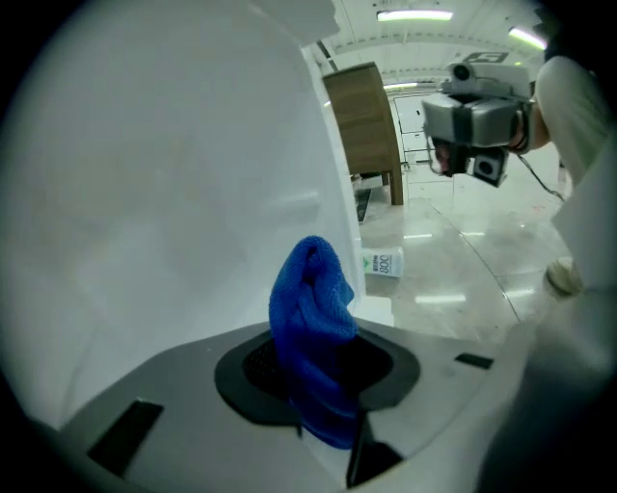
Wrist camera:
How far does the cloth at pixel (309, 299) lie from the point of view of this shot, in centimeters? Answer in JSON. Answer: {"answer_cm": 7.9}
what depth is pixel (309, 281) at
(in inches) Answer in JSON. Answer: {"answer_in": 3.3}
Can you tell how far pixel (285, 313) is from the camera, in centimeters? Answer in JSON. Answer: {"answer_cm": 7.4}
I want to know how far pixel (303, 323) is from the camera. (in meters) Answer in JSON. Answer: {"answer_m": 0.074}
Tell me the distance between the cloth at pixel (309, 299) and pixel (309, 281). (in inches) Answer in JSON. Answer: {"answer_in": 0.4}
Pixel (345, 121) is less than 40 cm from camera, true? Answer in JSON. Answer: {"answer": false}
